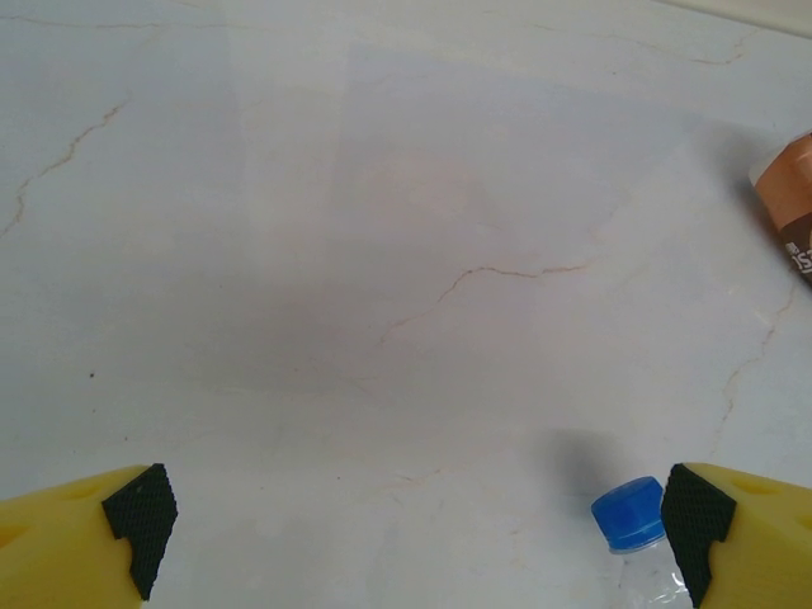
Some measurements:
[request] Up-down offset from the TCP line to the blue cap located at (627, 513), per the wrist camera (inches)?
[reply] 3.3 inches down
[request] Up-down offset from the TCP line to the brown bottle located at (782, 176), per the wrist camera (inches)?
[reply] 0.5 inches up
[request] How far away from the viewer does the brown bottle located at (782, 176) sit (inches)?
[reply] 11.7 inches
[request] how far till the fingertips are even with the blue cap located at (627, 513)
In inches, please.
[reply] 2.7 inches
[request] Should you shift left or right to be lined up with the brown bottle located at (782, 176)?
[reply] Right
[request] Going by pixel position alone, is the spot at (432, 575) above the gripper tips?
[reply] No
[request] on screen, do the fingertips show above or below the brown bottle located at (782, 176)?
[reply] Below
